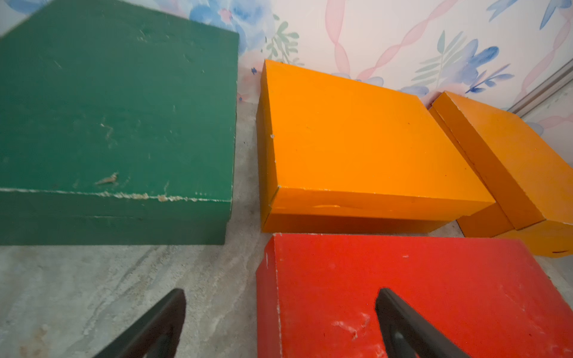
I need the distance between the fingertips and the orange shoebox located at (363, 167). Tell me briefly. I estimate 8.0 in.
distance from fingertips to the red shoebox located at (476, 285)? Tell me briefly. Looks like 9.0 in.
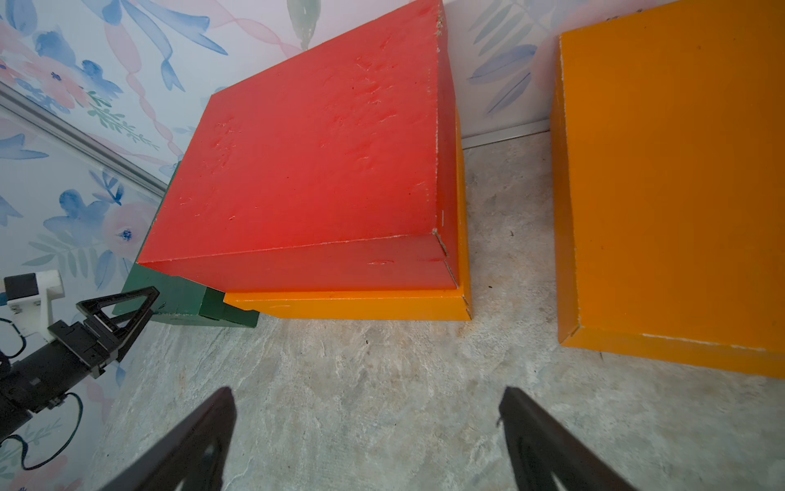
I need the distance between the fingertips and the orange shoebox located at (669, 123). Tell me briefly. I estimate 13.6 in.
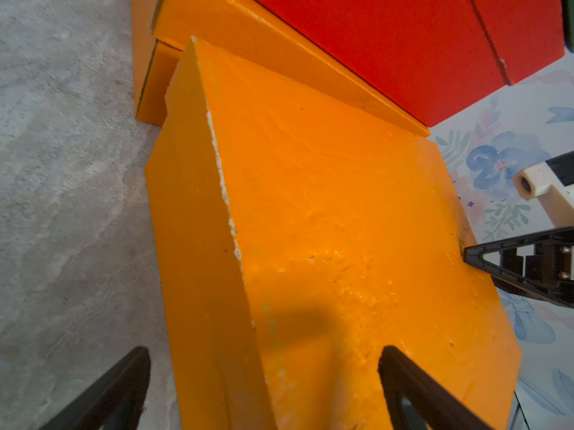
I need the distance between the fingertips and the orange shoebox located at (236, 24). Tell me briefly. I estimate 6.5 in.
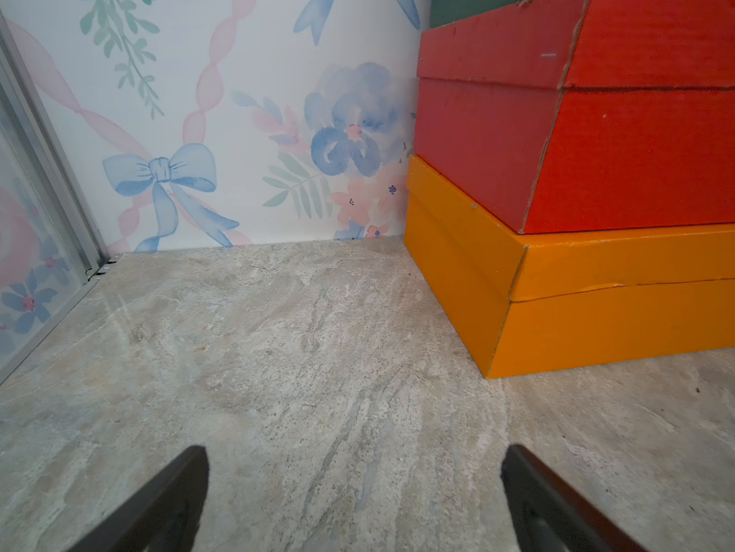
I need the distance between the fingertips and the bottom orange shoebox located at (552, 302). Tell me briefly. I estimate 7.4 in.
